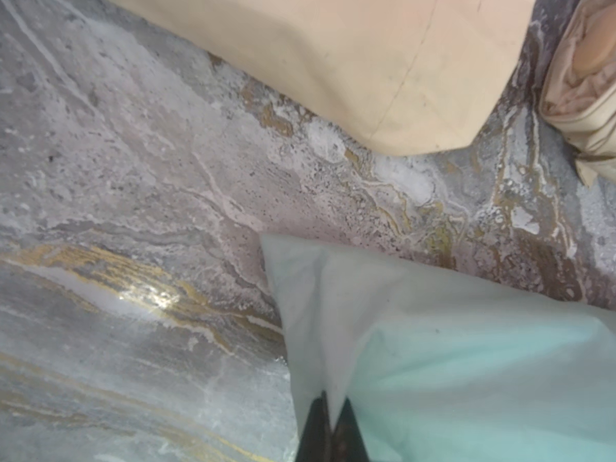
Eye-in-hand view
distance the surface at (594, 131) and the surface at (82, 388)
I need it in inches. ~7.8 inches
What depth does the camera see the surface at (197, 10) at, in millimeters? ~97 millimeters
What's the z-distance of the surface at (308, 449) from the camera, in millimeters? ~76 millimeters
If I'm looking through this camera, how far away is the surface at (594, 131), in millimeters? ~111 millimeters
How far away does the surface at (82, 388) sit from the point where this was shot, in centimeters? ~13.2 centimeters
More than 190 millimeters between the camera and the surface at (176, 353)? No
